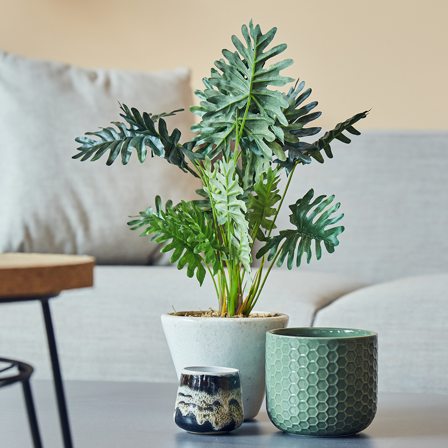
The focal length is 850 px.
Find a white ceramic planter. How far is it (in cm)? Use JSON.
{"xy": [224, 348], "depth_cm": 99.5}
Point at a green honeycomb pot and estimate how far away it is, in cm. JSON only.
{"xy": [321, 380], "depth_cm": 92.7}
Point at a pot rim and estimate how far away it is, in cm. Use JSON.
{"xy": [227, 319], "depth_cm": 99.2}
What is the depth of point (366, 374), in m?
0.94
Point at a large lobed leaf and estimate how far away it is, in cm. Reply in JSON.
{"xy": [244, 96], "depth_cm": 101.1}
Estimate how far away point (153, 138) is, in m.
1.01
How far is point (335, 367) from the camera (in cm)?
92.6
